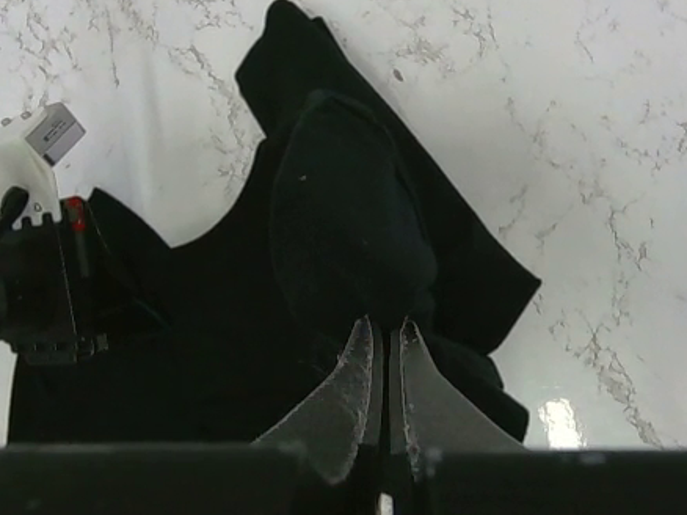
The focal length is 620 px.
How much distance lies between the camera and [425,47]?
481 mm

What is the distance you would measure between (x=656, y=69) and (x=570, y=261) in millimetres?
159

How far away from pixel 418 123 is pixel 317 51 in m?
0.10

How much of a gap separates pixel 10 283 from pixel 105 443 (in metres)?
0.17

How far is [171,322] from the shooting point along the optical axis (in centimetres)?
47.1

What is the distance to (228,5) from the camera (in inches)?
21.17

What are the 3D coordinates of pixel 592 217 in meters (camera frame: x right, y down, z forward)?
(0.176, -0.028, 0.419)

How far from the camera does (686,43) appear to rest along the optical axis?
1.410 ft

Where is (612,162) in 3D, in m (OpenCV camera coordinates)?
(0.193, -0.068, 0.424)

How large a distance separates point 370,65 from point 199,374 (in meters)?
0.27

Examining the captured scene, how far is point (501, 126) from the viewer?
17.76 inches

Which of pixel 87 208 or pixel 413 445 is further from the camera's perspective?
pixel 87 208

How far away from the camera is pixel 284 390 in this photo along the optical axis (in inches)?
17.78

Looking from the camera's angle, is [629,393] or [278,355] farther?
[278,355]

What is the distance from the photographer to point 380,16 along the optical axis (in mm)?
498

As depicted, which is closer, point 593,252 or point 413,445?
point 413,445

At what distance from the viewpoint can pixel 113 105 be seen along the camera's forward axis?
543mm
